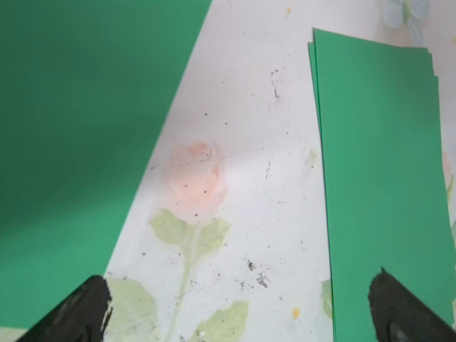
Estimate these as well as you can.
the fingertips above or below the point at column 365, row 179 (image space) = below
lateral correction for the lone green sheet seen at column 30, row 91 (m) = 0.104 left
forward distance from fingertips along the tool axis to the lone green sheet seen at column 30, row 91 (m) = 0.066
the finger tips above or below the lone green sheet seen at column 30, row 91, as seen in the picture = below
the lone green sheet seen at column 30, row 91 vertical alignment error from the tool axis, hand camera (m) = 0.046 up
